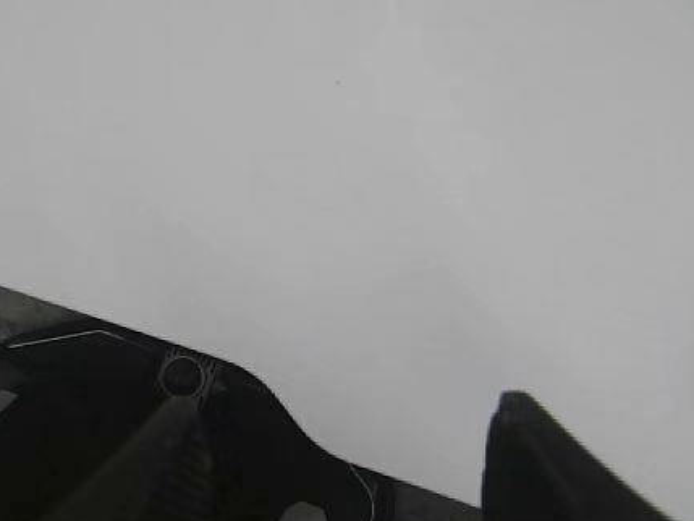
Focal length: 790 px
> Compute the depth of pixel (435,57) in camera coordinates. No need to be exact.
36 cm
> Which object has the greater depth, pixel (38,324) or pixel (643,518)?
Pixel (38,324)
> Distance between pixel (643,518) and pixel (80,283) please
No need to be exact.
32 cm
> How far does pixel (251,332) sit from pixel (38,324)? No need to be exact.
90 cm
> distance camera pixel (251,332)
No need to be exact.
35 cm
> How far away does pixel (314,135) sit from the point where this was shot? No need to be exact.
36 cm
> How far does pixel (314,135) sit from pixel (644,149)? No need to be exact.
14 cm
